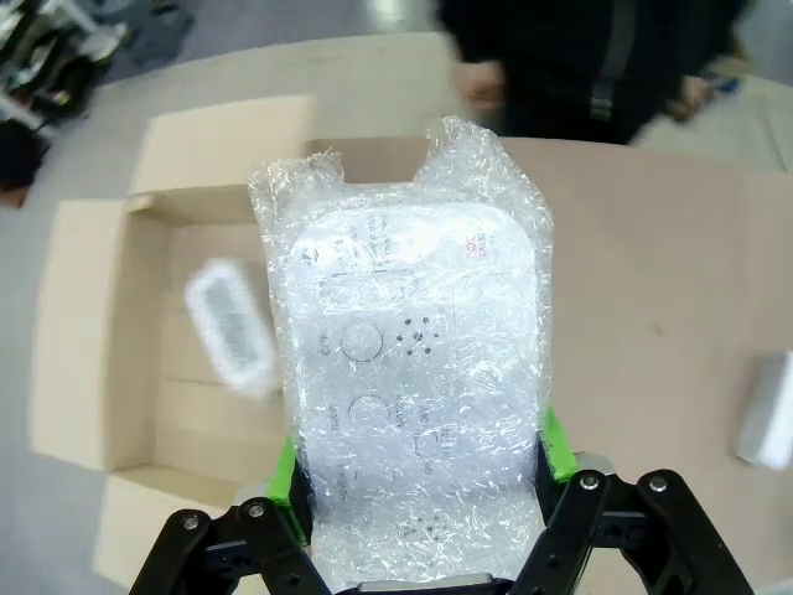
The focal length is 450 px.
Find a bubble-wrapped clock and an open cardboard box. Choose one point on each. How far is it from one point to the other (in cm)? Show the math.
Bubble-wrapped clock: pixel (403, 360), depth ≈ 11.6 cm
Open cardboard box: pixel (87, 322), depth ≈ 46.3 cm
Offset across the image ≈ 38.3 cm
Depth offset = 46.3 - 11.6 = 34.7 cm
Distance = √(offset across the image² + depth offset²) = √(38.3² + 34.7²) = 51.7 cm
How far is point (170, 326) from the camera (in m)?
0.565
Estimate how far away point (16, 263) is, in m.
1.771
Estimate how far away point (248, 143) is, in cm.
47.7
